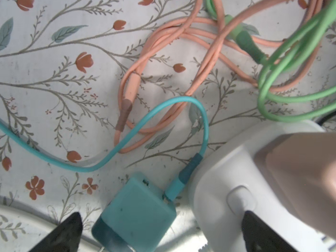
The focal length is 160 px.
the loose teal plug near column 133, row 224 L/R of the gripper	left
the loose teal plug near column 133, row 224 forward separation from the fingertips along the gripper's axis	6 millimetres
